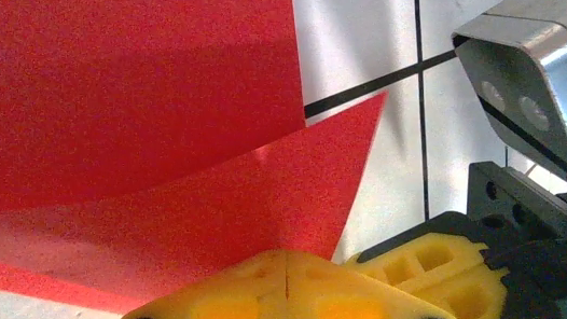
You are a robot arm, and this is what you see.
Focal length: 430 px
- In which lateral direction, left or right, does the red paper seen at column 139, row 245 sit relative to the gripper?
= left
